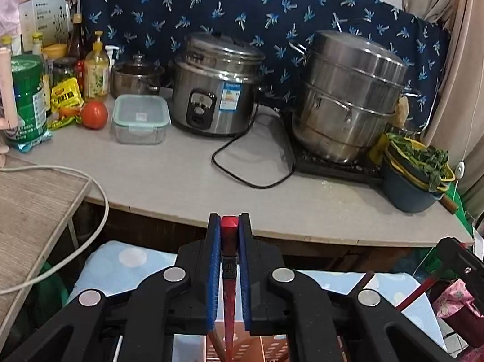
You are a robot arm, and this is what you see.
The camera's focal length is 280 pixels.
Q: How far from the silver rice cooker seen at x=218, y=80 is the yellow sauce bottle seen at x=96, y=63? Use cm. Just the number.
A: 40.0
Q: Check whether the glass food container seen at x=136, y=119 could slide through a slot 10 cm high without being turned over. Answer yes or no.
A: yes
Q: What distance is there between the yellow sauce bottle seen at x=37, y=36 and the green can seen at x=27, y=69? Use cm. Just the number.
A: 18.9
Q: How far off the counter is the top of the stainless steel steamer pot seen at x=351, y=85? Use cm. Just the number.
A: 35.5
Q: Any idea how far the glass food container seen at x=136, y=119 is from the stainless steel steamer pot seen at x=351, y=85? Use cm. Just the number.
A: 51.9
